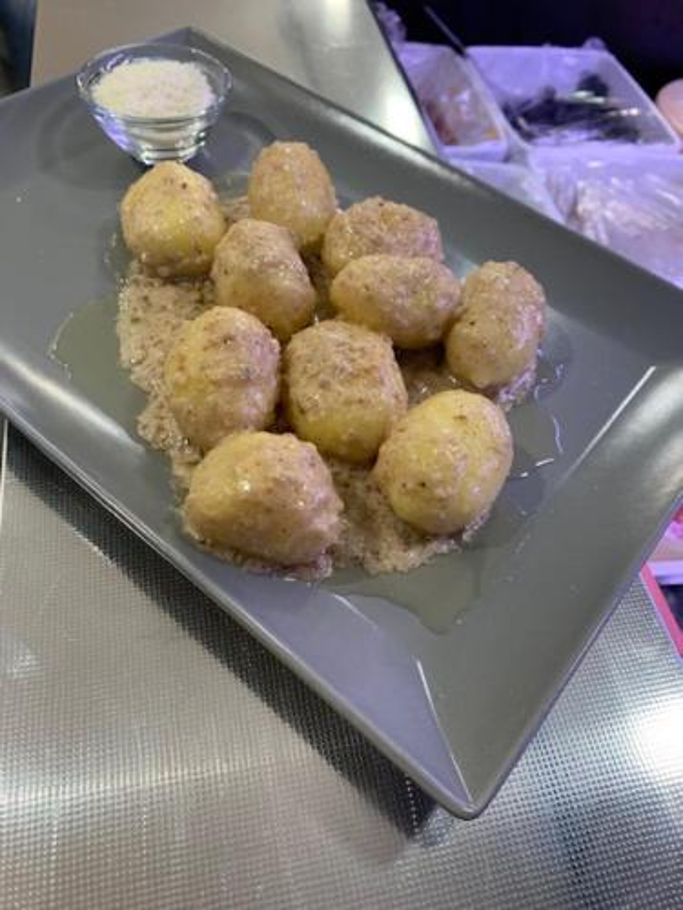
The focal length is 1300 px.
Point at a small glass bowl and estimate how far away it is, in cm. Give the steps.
Position in the image: (155, 128)
Endpoints: (79, 88), (217, 117)
Span in the image = sqrt((217 - 79)^2 + (117 - 88)^2) = 141 px
True span ≈ 6.1 cm
Distance = focal length * true span / span in the image = 1300 * 6.1 / 141 = 56.2 cm
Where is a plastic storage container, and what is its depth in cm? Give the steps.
Position in the image: (454, 102)
Endpoints: (410, 42), (496, 161)
Span in the image = sqrt((496 - 410)^2 + (161 - 42)^2) = 147 px
True span ≈ 8.9 cm
Distance = focal length * true span / span in the image = 1300 * 8.9 / 147 = 78.7 cm
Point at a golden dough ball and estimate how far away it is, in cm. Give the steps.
Position in the image: (265, 499)
Endpoints: (192, 479), (339, 519)
Span in the image = sqrt((339 - 192)^2 + (519 - 479)^2) = 152 px
True span ≈ 5.1 cm
Distance = focal length * true span / span in the image = 1300 * 5.1 / 152 = 43.6 cm
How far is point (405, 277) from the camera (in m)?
0.494
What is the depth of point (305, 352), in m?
0.479
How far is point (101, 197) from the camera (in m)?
0.551
